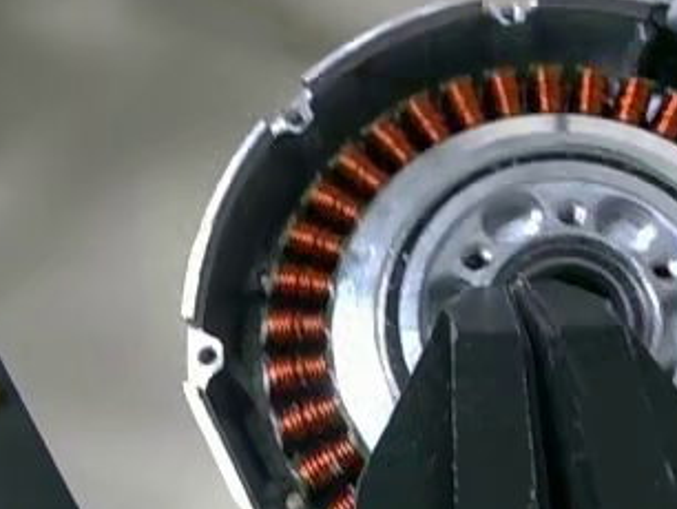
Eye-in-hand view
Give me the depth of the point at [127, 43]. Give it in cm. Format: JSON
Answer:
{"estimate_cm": 15.6}
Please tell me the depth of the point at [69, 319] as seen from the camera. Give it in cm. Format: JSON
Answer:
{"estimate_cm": 14.0}
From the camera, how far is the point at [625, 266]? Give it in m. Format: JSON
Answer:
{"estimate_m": 0.108}
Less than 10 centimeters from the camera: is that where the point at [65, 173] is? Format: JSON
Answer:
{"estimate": false}
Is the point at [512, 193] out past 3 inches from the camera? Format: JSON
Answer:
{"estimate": true}
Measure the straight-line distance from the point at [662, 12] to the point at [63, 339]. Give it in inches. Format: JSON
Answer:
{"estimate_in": 4.0}
